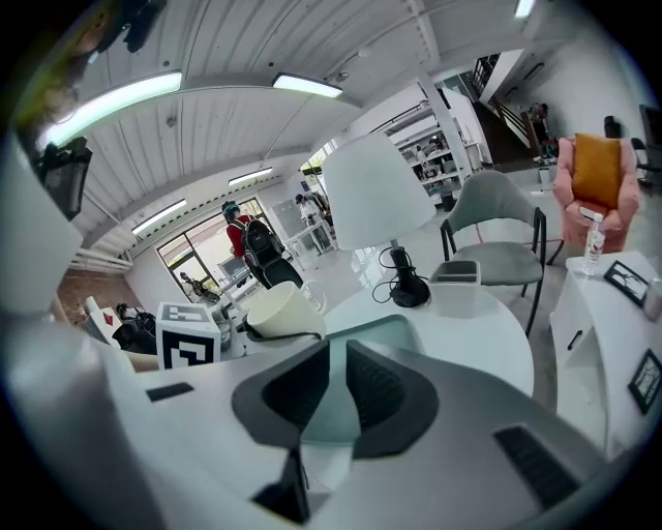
State how much farther from the camera pixel (x=217, y=248) is than pixel (x=237, y=264). [m] Answer in JSON. -> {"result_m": 1.85}
Along the optical axis, what's the offset from pixel (x=298, y=375) to pixel (x=238, y=262)? [m] Answer in JSON. -> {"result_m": 1.66}
what is distance of pixel (x=218, y=165) to the camera
[m] Answer in JSON. -> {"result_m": 2.32}
I'd like the distance from the camera to pixel (x=208, y=216). [m] Answer in JSON. -> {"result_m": 3.37}
Estimate the camera's range to pixel (x=196, y=257). [m] Answer in JSON. -> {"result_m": 3.24}
